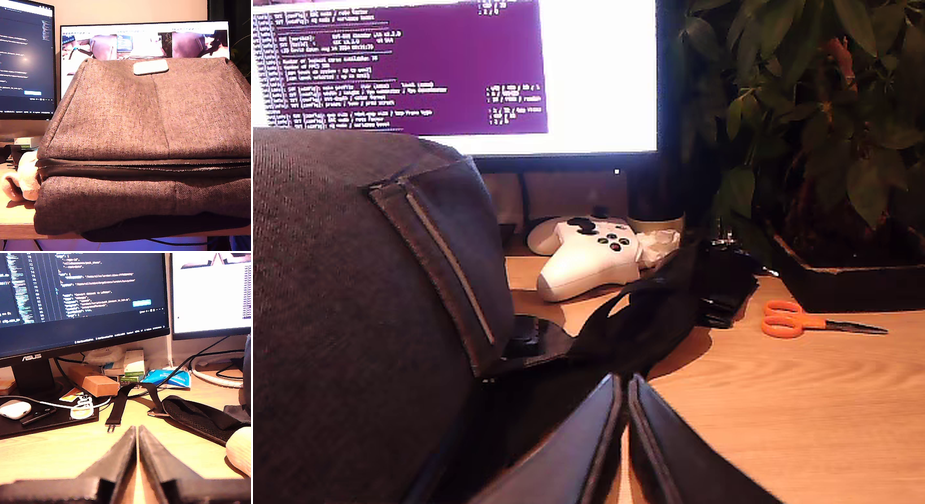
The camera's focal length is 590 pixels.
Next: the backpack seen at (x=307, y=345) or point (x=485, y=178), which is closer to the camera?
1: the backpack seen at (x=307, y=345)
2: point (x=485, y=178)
1
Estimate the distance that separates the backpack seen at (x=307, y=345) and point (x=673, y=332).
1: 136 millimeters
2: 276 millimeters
2
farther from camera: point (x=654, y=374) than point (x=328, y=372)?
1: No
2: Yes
2
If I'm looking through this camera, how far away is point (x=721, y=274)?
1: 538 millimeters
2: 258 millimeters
1
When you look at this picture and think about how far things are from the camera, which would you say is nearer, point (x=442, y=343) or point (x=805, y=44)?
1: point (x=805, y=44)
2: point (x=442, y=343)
2
